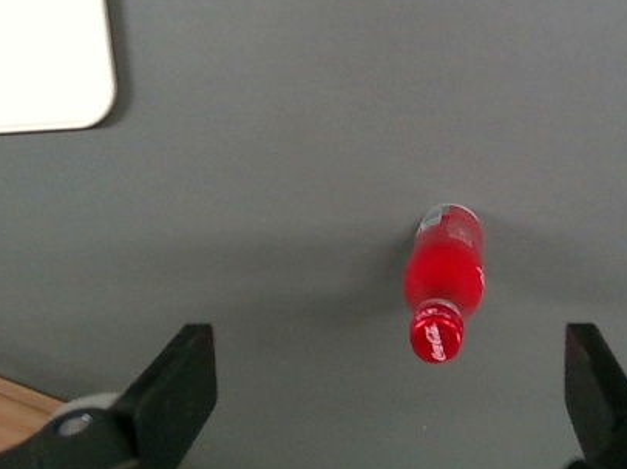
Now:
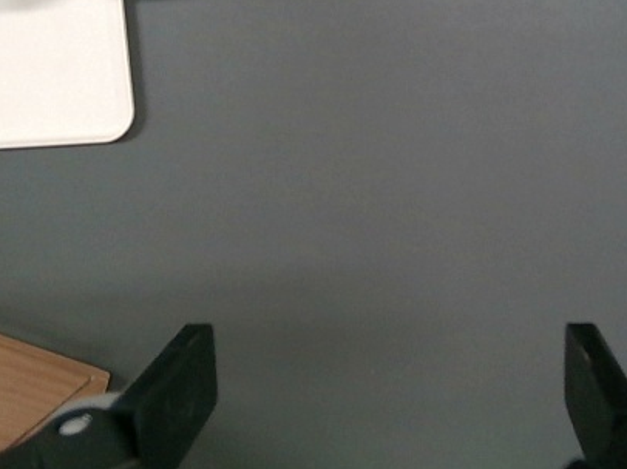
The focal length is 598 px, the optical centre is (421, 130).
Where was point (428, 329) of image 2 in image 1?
[498, 373]
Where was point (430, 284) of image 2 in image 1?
[500, 316]
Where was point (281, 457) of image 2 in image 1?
out of view
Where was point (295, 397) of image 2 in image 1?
[326, 453]
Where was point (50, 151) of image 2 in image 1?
[16, 140]
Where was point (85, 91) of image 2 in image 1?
[56, 63]
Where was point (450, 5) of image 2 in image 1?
out of view
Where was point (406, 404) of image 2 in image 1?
[469, 468]
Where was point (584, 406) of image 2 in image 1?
on the gripper
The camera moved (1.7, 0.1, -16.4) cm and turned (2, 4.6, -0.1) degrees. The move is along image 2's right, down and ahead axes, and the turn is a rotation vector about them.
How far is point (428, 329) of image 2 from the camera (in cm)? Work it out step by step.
Same point in image 1: (498, 373)
Lens distortion: small
With the camera's turn undone = (498, 373) rotated by (-2, -4.6, 0.1) degrees = (450, 396)
Disparity in y = 396 - 329 = 67 px
Pixels from centre = 396 - 130 = 266 px
Depth = (focal length * move down - pixels from centre * move ahead) / disparity = (598 * 0.1 - 266 * (-16.4)) / 67 = (59.8 - (-4362.4)) / 67 = 4422.2 / 67 = 66.0 cm
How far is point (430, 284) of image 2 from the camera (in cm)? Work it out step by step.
Same point in image 1: (500, 316)
Lens distortion: small
With the camera's turn undone = (500, 316) rotated by (-2, -4.6, 0.1) degrees = (452, 338)
Disparity in y = 338 - 284 = 54 px
Pixels from centre = 338 - 130 = 208 px
Depth = (focal length * move down - pixels from centre * move ahead) / disparity = (598 * 0.1 - 208 * (-16.4)) / 54 = (59.8 - (-3411.2)) / 54 = 3471 / 54 = 64.3 cm
